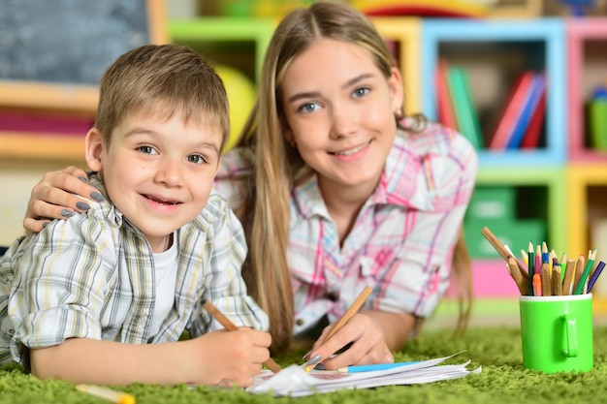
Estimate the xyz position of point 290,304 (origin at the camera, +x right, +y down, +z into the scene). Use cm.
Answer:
(-2, 18, 144)

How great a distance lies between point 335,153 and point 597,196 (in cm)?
166

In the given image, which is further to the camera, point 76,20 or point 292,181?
point 76,20

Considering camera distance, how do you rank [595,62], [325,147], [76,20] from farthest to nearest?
[595,62], [76,20], [325,147]

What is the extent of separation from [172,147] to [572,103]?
172 cm

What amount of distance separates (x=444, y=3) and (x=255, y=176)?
121 cm

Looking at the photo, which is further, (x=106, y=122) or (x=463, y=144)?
(x=463, y=144)

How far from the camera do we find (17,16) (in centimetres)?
219

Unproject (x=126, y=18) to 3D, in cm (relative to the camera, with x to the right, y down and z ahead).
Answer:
(-51, -53, 230)

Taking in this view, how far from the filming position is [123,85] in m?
1.05

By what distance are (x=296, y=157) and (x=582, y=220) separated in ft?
4.11

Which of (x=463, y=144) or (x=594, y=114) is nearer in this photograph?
(x=463, y=144)

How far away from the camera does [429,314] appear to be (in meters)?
1.50

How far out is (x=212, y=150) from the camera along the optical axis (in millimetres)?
1074

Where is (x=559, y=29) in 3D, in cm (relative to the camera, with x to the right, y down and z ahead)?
(77, -52, 241)

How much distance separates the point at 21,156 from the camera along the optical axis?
216cm

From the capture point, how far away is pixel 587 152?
243 centimetres

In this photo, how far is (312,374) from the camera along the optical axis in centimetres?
100

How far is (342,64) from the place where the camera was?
1.37 metres

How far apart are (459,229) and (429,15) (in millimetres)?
1147

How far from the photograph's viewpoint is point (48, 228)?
101 centimetres

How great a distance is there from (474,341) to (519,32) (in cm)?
126

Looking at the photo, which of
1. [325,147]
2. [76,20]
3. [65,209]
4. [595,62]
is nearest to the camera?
[65,209]
